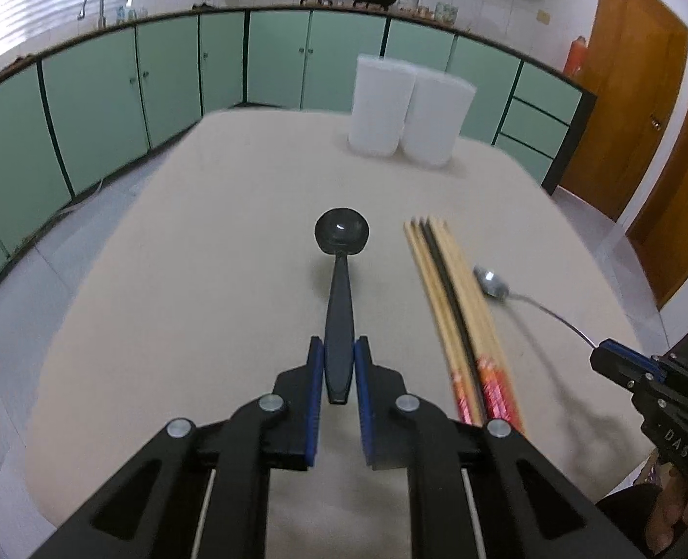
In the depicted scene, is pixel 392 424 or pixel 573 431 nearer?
pixel 392 424

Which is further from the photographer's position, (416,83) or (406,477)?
(416,83)

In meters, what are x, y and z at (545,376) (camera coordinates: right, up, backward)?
(0.155, -0.075, -0.183)

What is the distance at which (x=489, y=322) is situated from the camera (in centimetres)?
20.9

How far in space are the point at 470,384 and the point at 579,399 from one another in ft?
0.364

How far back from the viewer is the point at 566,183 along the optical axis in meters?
1.792

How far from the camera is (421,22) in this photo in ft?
3.602

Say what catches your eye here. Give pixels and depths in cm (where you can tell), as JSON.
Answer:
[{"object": "table", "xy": [220, 228], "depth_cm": 23.8}, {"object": "black spoon", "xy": [340, 267]}]

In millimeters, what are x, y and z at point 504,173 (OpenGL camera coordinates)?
(261, 170, -414)

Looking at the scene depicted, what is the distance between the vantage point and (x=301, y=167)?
32.1cm

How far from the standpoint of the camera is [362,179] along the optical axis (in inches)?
12.52

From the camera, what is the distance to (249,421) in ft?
0.223

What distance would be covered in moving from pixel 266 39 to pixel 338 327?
6.833ft

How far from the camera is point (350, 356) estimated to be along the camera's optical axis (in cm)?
12.0

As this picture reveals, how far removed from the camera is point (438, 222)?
11.05 inches

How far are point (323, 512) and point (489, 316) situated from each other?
0.587 feet

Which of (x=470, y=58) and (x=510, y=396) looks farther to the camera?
(x=470, y=58)

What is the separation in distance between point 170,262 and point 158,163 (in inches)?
56.56
